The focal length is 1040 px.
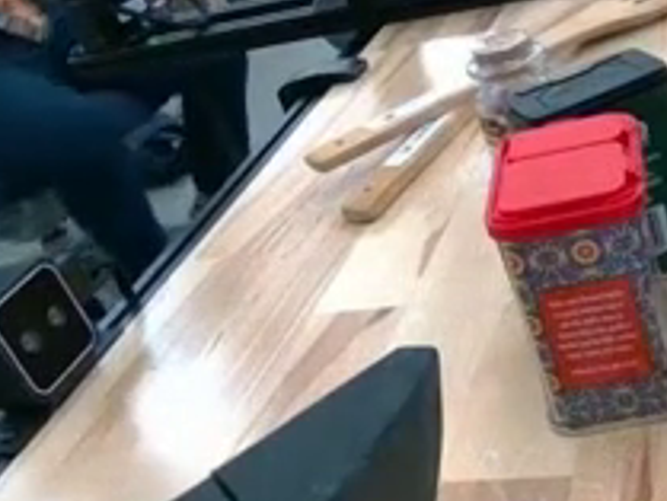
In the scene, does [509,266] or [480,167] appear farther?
[480,167]

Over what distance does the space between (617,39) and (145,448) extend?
15.01 inches

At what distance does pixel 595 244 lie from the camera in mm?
287

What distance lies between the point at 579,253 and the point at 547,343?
0.110 ft

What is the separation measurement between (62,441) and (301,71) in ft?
1.419

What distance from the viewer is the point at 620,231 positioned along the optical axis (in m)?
0.285

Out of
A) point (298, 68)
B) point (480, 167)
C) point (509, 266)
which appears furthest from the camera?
point (298, 68)

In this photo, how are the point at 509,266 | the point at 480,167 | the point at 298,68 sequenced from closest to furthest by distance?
the point at 509,266 → the point at 480,167 → the point at 298,68

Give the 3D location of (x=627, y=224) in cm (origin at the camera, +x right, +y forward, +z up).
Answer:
(8.3, 28.4, 0.7)

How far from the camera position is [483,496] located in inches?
12.56

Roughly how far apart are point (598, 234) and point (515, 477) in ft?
0.282

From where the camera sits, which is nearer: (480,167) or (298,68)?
(480,167)

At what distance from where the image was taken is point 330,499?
0.236ft

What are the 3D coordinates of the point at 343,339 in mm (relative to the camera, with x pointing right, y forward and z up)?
(5, 430, -36)

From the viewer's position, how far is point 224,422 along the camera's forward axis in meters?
0.407

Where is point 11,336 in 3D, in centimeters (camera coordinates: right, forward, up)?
(-12.5, 44.7, -3.4)

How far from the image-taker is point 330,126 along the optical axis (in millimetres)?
650

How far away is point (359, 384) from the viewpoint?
0.096 meters

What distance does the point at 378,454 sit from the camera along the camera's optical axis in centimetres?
8.0

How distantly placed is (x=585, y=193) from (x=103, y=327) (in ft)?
0.885

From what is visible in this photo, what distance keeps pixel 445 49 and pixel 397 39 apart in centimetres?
6.0

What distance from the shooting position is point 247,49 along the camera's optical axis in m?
0.868
